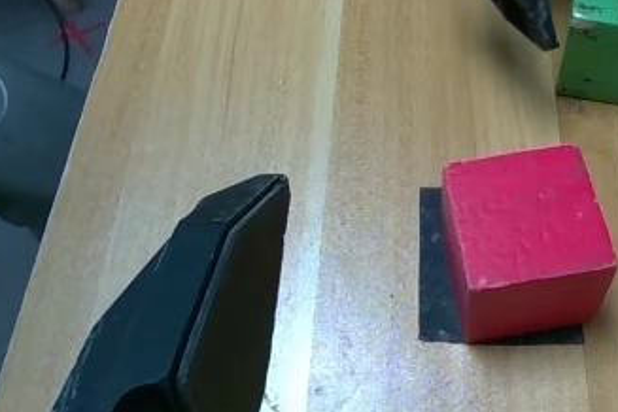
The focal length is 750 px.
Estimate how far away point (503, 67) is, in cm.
28.4
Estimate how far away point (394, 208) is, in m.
0.249
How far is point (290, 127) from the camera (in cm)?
26.8
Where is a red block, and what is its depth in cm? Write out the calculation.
Position in the image: (530, 239)
Opposite edges: (514, 154), (545, 329)
Size in the image = √((545 - 514)² + (329 - 154)²) = 178 px
Actual size ≈ 5.2 cm
Depth = focal length · actual size / size in the image = 750 · 5.2 / 178 = 21.9 cm
